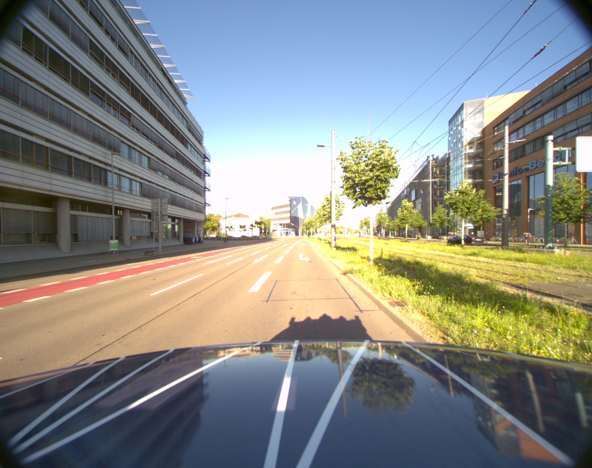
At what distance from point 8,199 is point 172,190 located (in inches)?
664

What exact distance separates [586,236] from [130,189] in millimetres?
52235

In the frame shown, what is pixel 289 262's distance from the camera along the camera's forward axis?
40.4ft

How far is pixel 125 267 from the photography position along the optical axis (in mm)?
12726

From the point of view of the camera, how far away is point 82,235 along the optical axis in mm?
16659

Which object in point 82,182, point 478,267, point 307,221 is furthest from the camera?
point 307,221

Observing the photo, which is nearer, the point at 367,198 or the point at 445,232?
the point at 367,198

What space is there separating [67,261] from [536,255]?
30.9 meters

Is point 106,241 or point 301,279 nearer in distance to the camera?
point 301,279

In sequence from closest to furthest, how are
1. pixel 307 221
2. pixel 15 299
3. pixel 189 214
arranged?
1. pixel 15 299
2. pixel 189 214
3. pixel 307 221

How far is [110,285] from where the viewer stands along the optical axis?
775 centimetres

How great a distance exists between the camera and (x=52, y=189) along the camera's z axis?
43.8 ft

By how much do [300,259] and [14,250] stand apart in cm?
1689

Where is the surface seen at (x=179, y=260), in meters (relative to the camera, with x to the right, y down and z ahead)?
(-8.72, 1.79, 15.38)

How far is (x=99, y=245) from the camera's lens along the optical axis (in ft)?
58.9

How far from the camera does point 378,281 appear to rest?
627 cm

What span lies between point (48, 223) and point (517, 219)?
190 ft

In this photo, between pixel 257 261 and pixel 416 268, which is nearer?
pixel 416 268

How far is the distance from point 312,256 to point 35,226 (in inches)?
717

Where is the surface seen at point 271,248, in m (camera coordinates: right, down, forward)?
(-3.19, 1.44, 25.54)

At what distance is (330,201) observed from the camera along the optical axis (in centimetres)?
1950

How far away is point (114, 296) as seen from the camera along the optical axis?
6287 millimetres

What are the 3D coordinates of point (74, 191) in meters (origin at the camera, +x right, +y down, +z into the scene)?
(-15.86, -3.17, 14.79)
